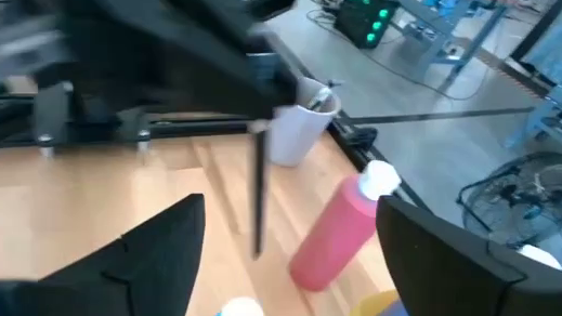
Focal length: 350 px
Depth-wise, the spot at (347, 40) exceeds the spot at (413, 148) by 1.075 meters.
The distance from the spot at (38, 96) to the spot at (191, 69) is 0.399 meters.
The distance from the camera to the spot at (191, 69) is 0.113 meters.
Seen from the camera, the spot at (38, 96) lies at a depth of 0.408 meters.
The depth of the spot at (525, 259) is 0.070 meters.
The range from the camera to the spot at (238, 129) is 0.523 meters.
From the look of it, the spot at (306, 66) is 2.705 meters from the camera.
A straight line from the spot at (306, 66) to the spot at (238, 129) would be 2.295 meters long.
